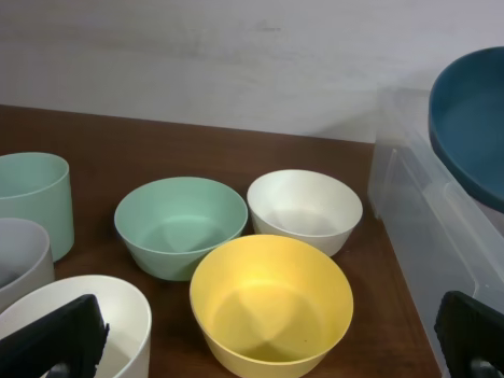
Q: Right or left: which direction should I push the mint cup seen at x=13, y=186 to widen its gap from the photo's centre line?
A: left
Q: If the gripper is at the image centre, which way, right or left, must it move in the image to reach the mint cup?
A: left
